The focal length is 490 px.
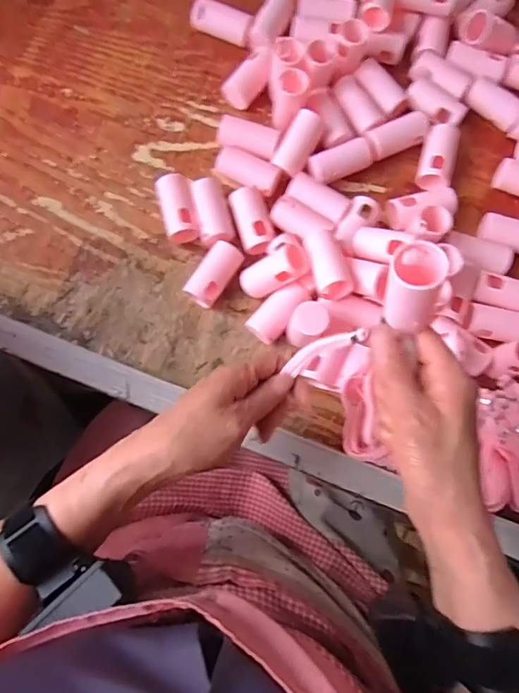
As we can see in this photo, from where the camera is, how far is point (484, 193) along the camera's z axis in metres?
0.534

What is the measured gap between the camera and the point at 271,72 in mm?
513

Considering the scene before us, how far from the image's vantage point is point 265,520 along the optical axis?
510mm

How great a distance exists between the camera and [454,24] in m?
0.561

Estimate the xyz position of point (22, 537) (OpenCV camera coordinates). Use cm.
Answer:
(-14.5, 11.6, 30.0)

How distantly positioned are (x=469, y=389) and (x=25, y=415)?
2.149ft

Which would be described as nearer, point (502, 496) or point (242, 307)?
point (502, 496)

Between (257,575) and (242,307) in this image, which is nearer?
(257,575)

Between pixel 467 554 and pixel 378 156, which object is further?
pixel 378 156

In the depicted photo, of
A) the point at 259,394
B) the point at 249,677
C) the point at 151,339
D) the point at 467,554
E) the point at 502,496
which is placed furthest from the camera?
the point at 151,339

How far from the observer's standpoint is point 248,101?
0.529 metres

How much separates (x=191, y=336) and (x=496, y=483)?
1.016 ft

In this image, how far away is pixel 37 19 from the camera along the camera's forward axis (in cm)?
55.4

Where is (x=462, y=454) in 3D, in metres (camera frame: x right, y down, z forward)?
(0.114, 0.061, 0.278)

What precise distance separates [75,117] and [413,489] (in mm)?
500

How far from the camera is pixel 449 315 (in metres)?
0.470

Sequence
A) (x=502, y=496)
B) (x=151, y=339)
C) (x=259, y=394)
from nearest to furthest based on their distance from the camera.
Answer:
(x=259, y=394) < (x=502, y=496) < (x=151, y=339)

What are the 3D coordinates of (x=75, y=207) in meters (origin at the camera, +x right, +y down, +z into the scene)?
(-0.192, -0.144, 0.512)

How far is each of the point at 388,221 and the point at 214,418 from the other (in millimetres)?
308

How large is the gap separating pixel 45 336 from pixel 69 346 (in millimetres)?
25

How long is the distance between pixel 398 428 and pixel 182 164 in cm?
37.4

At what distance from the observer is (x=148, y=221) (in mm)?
510

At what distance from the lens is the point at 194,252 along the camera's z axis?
50.7 cm
